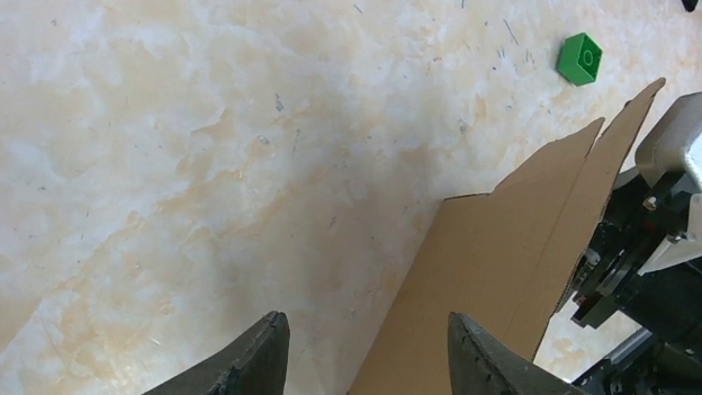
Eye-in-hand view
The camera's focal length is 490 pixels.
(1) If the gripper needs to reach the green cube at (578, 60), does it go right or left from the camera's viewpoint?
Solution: right
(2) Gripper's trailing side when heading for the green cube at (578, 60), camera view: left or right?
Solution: left
